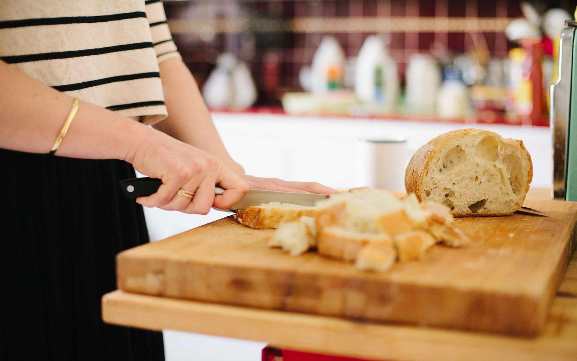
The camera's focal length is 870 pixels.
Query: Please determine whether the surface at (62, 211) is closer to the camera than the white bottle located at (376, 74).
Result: Yes
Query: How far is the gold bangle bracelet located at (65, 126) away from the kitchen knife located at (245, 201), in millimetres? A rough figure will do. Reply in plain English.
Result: The gold bangle bracelet located at (65, 126) and the kitchen knife located at (245, 201) are 230 millimeters apart.
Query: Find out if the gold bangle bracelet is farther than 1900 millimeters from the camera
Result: No
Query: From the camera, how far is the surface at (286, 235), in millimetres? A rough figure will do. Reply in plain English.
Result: The surface at (286, 235) sits 857 millimeters from the camera.
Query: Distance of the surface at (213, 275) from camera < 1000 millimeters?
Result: Yes
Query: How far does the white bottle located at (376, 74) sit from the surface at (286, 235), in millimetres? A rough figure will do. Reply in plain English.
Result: distance from the surface at (286, 235) to the white bottle located at (376, 74) is roughly 1885 millimeters
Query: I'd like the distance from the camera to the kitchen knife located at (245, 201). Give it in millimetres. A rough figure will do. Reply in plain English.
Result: The range from the camera to the kitchen knife located at (245, 201) is 1020 millimeters.
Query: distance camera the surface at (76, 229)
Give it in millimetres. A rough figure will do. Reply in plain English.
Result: The image puts the surface at (76, 229) at a depth of 1066 millimeters.
